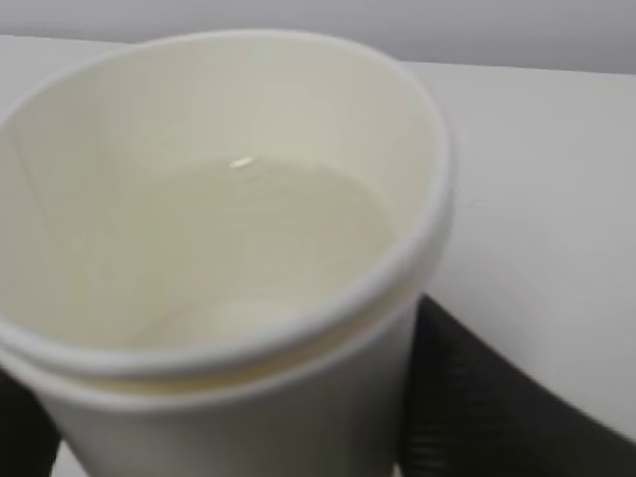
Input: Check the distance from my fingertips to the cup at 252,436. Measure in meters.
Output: 0.046m.
